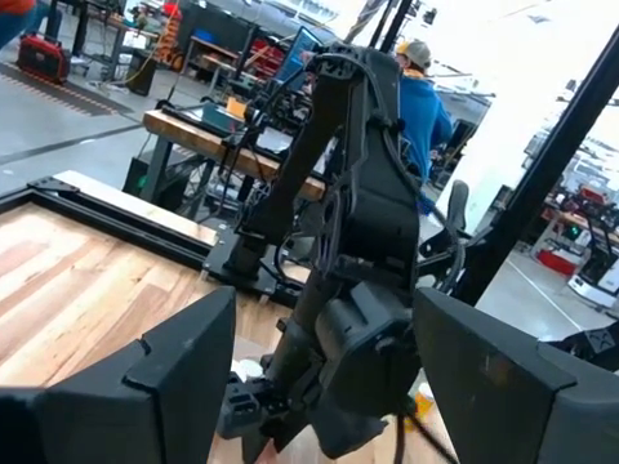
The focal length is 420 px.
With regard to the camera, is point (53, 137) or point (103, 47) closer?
point (53, 137)

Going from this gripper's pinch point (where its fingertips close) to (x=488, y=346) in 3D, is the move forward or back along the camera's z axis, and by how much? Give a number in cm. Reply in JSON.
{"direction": "back", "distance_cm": 3.6}

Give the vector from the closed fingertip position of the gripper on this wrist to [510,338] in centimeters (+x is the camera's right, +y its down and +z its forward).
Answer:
(3.0, -0.1, -3.4)

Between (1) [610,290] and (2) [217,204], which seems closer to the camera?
(2) [217,204]

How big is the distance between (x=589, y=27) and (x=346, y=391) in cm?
530.5

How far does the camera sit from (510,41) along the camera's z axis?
479.3cm

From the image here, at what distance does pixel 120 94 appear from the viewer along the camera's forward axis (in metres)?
5.28

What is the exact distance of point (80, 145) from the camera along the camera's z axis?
3.42 meters

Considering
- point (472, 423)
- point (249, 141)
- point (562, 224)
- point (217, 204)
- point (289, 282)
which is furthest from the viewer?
point (562, 224)

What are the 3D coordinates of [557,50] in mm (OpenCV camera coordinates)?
(2600, -1901, 4455)

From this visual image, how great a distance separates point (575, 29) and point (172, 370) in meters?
5.50

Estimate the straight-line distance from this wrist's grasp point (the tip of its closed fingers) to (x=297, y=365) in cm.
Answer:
24.8

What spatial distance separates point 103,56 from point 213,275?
5.55 metres

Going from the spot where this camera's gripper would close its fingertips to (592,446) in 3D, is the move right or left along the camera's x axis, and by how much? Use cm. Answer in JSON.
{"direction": "right", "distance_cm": 2.9}

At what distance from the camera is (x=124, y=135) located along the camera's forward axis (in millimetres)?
4118

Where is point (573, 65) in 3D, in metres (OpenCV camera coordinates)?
(2.685, -1.703, 4.334)

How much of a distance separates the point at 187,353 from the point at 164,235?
0.71 meters

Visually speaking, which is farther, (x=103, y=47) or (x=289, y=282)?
(x=103, y=47)

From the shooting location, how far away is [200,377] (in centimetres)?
7.6

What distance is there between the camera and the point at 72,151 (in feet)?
10.67

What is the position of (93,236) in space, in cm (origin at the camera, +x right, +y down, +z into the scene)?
(-35.2, 0.7, 66.5)

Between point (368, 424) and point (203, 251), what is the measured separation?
1.624 feet

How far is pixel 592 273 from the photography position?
498.0 cm

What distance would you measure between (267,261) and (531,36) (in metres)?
5.14

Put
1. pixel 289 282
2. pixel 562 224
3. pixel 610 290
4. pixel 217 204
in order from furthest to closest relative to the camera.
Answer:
pixel 562 224 → pixel 610 290 → pixel 217 204 → pixel 289 282

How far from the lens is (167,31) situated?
4981 mm

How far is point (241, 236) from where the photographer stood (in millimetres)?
695
